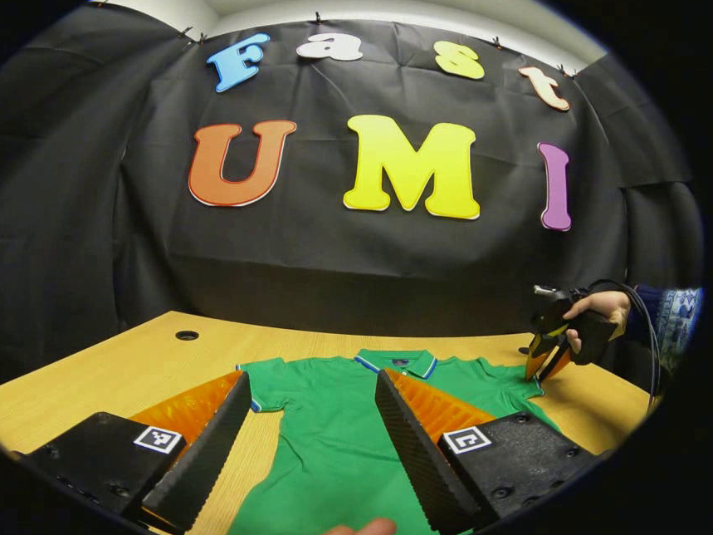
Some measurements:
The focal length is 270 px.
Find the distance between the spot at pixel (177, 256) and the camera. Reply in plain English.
Somewhere near 588 mm.

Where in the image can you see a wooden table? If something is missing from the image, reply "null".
(124, 370)

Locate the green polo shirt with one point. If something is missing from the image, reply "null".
(331, 453)

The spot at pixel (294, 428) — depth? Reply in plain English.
Estimated at 261 mm.

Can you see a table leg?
No

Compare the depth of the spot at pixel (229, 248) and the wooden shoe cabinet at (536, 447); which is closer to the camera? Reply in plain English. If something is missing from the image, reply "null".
null

